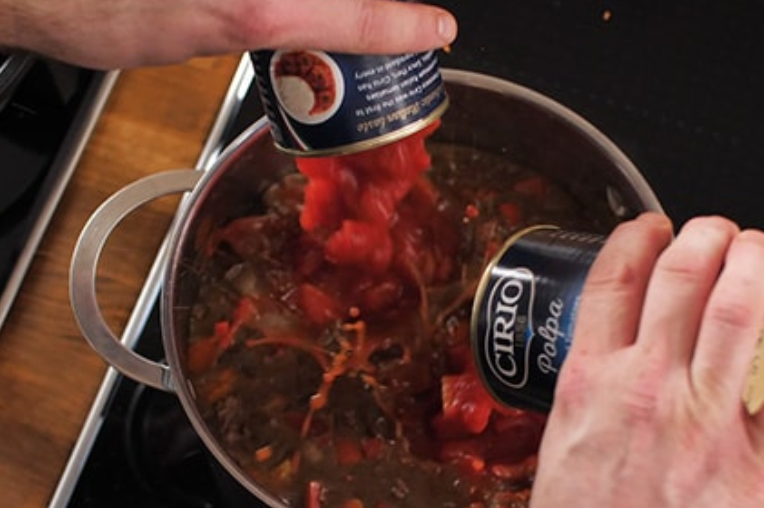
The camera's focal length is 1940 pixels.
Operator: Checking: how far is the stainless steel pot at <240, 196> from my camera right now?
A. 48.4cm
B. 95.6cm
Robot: B
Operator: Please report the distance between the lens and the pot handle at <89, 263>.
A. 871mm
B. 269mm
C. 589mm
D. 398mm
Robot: A
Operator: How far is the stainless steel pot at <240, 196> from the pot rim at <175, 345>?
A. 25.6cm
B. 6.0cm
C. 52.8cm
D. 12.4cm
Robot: D
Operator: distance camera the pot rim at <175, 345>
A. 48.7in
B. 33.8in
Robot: B
